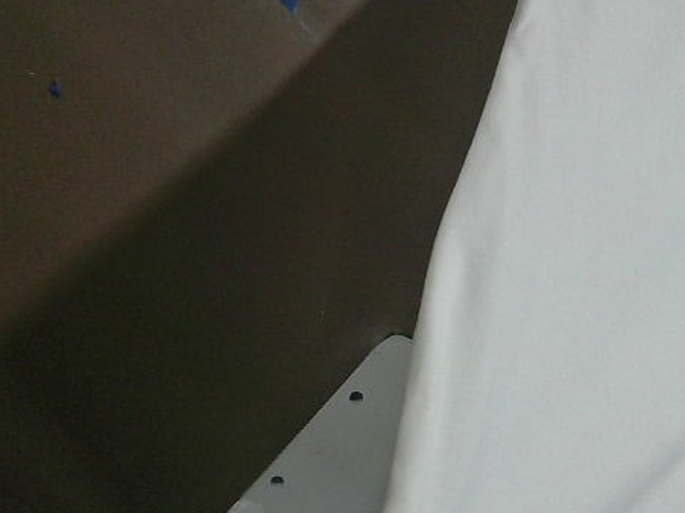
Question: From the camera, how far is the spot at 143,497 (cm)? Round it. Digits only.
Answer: 36

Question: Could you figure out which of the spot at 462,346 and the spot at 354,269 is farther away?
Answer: spot at 354,269

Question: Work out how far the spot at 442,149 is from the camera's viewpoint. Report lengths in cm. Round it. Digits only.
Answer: 34

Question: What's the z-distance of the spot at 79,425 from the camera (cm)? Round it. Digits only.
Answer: 35

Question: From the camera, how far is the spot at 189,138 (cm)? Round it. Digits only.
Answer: 33

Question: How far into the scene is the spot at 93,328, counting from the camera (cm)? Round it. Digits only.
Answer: 34

